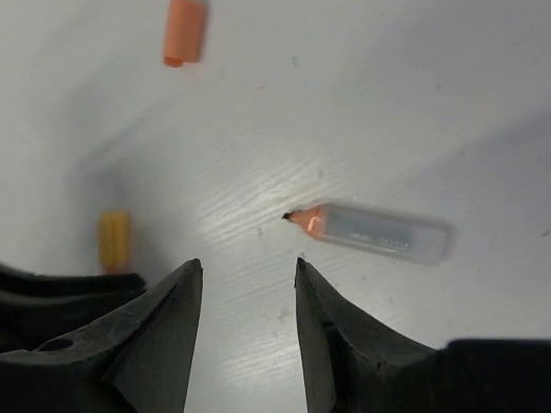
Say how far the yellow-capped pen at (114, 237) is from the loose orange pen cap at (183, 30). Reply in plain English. The vector from the yellow-capped pen at (114, 237) to the loose orange pen cap at (183, 30) has a length of 17.5 cm.
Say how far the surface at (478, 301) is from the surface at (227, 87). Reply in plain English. The vector from the surface at (478, 301) to the surface at (227, 87) has a length of 21.7 cm.
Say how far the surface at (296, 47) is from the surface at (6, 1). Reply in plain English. The vector from the surface at (296, 47) to the surface at (6, 1) has a length of 27.2 cm.
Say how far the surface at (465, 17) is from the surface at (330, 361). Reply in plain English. The vector from the surface at (465, 17) to the surface at (330, 361) has a length of 23.0 cm.
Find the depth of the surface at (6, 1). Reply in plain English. From the viewpoint of this photo, the surface at (6, 1) is 35.3 cm away.
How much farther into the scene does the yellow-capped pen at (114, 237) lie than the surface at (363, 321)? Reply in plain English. Compared with the surface at (363, 321), the yellow-capped pen at (114, 237) is farther from the lens by 25.1 cm.
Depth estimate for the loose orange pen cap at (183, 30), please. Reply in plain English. The loose orange pen cap at (183, 30) is at a depth of 27.9 cm.
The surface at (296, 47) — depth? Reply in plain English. The surface at (296, 47) lies at roughly 27.1 cm from the camera.
